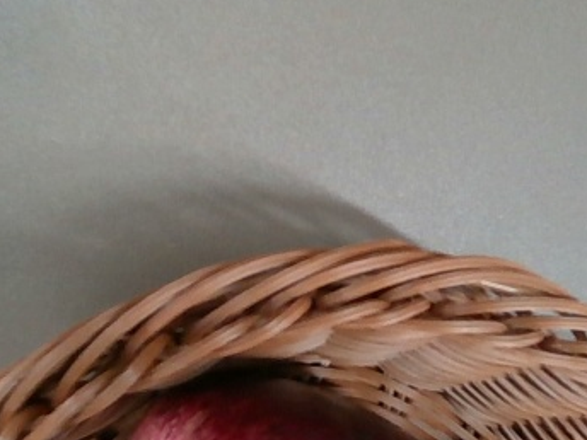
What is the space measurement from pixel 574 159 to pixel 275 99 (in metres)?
0.098

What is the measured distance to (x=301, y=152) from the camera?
0.191 m

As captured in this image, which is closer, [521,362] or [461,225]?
[521,362]

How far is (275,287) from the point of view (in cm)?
12.7

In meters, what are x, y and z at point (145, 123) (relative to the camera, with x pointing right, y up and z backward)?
(-0.039, 0.025, -0.180)

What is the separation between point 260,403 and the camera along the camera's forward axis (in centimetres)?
13.7

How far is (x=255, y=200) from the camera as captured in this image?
0.189 metres

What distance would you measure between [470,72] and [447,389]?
9.4 cm

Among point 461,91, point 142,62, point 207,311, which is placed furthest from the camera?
point 461,91

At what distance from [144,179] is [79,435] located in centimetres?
7.2

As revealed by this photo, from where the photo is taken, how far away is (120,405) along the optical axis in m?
0.139

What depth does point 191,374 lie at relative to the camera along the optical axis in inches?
5.36

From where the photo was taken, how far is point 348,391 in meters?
0.188

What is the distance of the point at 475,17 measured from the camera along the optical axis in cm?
19.9

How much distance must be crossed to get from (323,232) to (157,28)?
71mm

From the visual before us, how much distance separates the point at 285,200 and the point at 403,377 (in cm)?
6.1

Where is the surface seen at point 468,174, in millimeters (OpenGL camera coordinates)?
(53, 13, -203)

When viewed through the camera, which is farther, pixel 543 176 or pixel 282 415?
pixel 543 176

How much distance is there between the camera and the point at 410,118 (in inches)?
7.76

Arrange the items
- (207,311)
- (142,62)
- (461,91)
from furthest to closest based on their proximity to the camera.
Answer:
1. (461,91)
2. (142,62)
3. (207,311)

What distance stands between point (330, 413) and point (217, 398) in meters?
0.025

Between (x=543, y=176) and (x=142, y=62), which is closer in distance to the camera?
(x=142, y=62)

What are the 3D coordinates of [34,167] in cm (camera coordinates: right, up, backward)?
(-6.7, 1.3, -17.5)
